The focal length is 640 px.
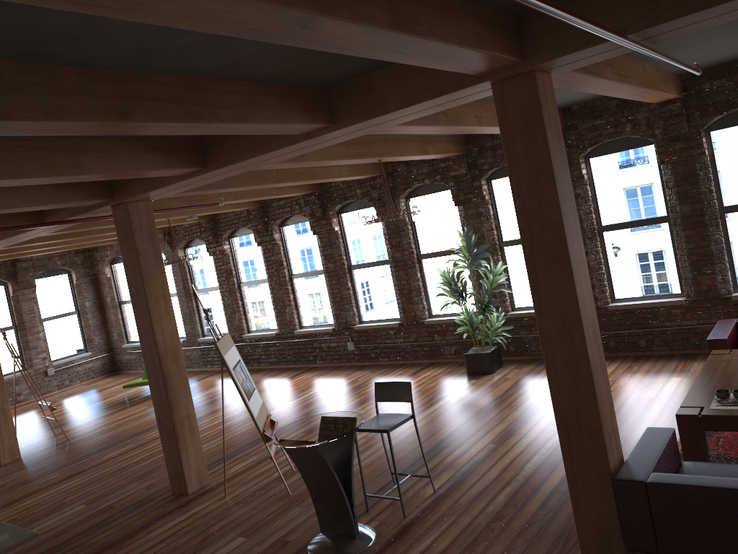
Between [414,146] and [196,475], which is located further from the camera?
[414,146]

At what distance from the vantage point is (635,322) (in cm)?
838

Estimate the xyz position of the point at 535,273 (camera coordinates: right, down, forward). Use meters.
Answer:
(1.05, 0.16, 4.02)

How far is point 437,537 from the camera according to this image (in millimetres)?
4726

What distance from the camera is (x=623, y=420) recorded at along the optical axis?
627cm

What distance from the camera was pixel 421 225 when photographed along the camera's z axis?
10.3m

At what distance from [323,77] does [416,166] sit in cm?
577

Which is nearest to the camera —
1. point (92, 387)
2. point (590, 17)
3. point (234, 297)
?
point (590, 17)

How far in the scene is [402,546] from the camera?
470 centimetres

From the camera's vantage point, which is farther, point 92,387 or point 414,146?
point 92,387

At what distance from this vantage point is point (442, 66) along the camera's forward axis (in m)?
3.43

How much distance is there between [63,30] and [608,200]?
7.42m

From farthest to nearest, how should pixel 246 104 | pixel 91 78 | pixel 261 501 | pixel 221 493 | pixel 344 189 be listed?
pixel 344 189
pixel 221 493
pixel 261 501
pixel 246 104
pixel 91 78

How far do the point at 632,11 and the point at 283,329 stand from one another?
979 cm

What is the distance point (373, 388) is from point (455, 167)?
346 cm

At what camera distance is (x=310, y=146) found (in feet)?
17.0

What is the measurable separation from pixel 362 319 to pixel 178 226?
489 centimetres

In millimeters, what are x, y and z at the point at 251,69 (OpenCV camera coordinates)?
(-685, -1040, 3737)

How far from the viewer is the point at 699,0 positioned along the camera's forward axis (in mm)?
3176

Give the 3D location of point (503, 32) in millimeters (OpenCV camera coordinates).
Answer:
(746, -1190, 3544)

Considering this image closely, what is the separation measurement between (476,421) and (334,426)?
8.94ft

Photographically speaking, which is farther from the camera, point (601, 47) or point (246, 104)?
point (246, 104)

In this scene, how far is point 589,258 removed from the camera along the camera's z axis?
8610 millimetres
